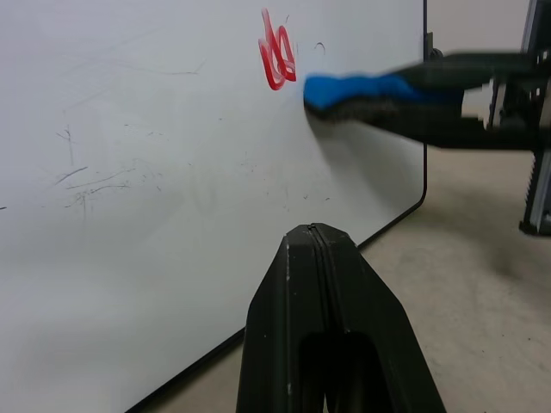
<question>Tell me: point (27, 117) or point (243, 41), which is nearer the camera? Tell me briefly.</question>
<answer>Point (27, 117) sits closer.</answer>
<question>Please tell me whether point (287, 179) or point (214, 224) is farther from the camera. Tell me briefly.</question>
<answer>Point (287, 179).</answer>
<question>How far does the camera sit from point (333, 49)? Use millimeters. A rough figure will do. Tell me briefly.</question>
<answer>I'd estimate 168 mm.</answer>
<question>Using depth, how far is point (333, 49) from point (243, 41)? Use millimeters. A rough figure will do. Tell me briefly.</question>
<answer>Roughly 57 mm in a straight line.</answer>
